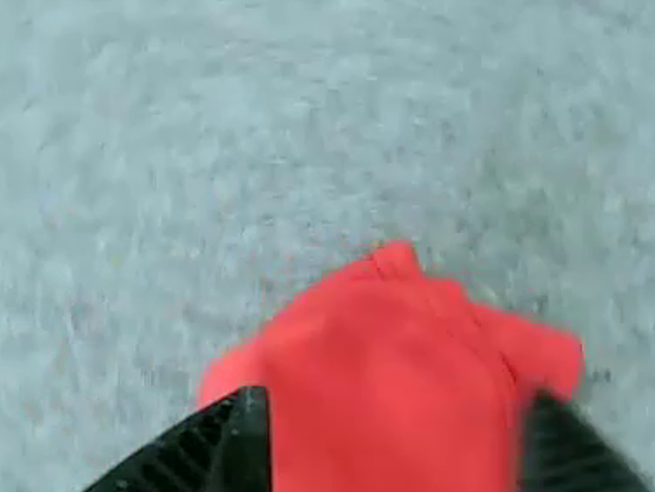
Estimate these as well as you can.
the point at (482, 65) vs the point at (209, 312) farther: point at (482, 65)
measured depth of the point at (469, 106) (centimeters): 40.3
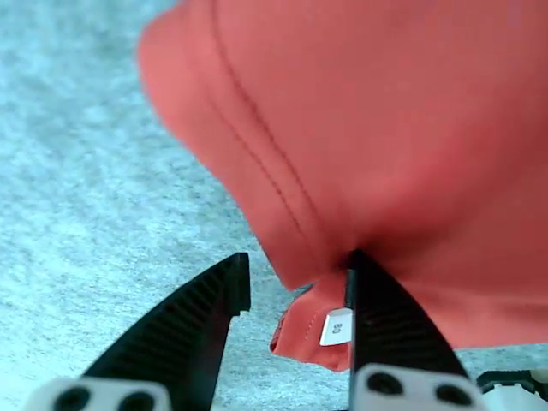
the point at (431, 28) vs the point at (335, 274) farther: point at (335, 274)
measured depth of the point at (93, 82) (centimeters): 9.0
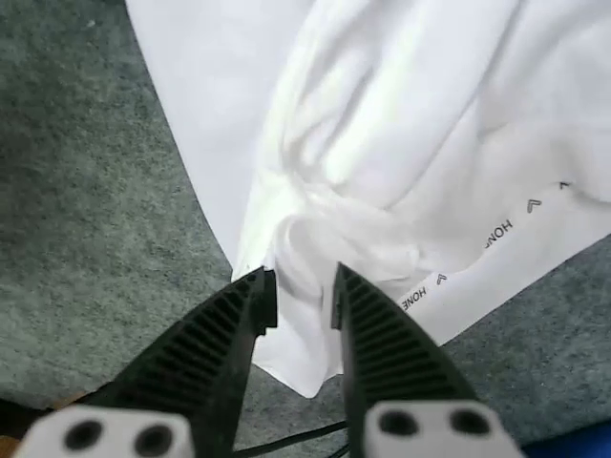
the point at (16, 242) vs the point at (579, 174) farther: point at (16, 242)
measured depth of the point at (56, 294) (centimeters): 22.3
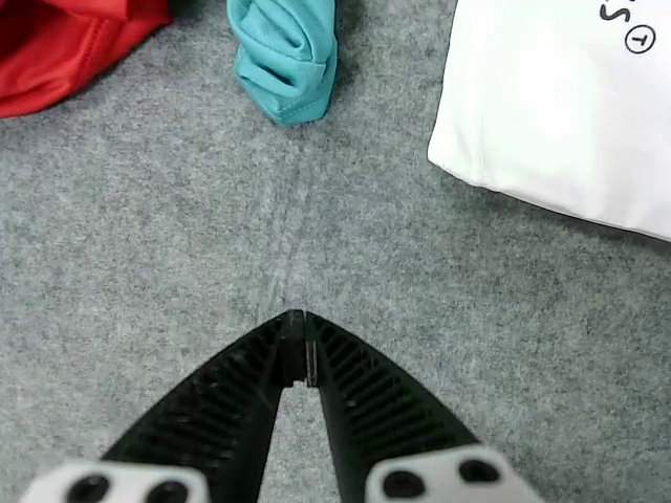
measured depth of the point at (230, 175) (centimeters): 22.7
